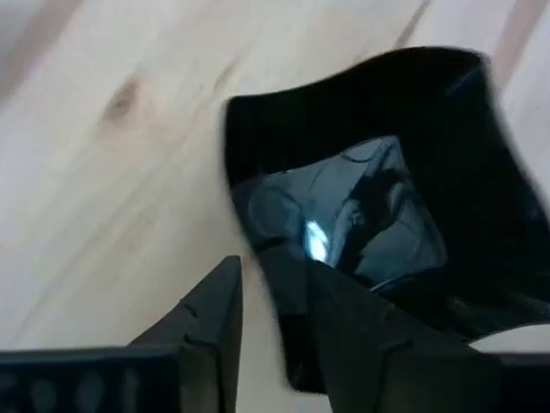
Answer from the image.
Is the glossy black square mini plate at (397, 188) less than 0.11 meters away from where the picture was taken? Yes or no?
no

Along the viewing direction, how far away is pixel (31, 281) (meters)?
approximately 0.124 meters

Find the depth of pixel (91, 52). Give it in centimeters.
approximately 13.6 centimeters

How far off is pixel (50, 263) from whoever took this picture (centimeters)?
approximately 12.5 centimeters

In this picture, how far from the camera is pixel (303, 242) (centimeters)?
approximately 13.4 centimeters

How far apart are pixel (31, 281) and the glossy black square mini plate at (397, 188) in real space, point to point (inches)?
approximately 5.3 inches

